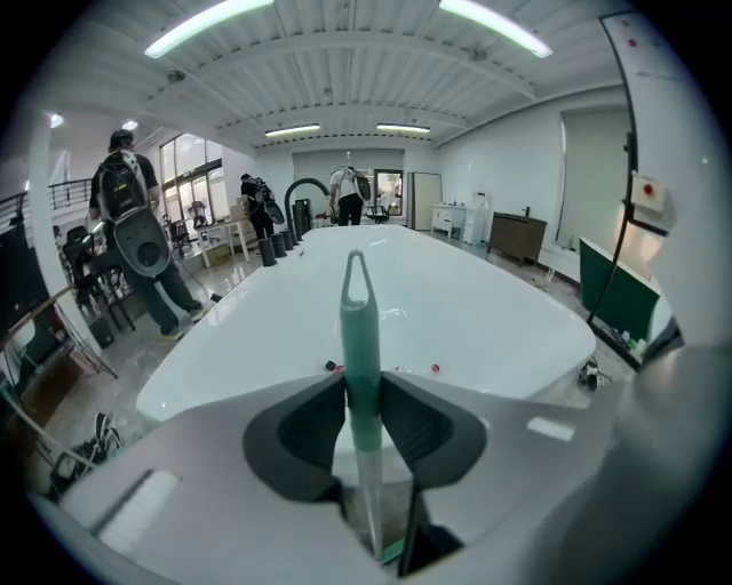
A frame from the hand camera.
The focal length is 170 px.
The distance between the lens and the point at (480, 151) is 261.0 cm.
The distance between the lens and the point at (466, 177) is 328.2 cm.
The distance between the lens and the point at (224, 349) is 19.3 cm.
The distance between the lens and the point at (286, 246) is 64.8 cm.
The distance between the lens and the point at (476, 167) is 289.2 cm.
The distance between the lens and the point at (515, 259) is 233.2 cm.
